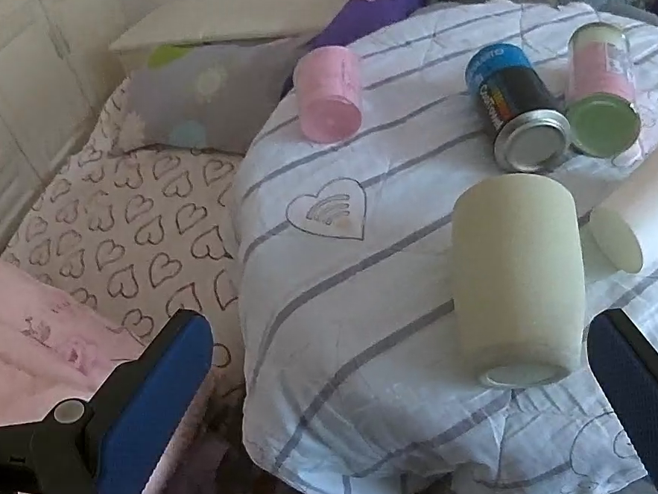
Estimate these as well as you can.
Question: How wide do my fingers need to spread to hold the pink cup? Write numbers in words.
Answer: Two inches.

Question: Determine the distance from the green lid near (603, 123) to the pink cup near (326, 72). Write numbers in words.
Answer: Ten inches.

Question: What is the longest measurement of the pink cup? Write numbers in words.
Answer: Four inches.

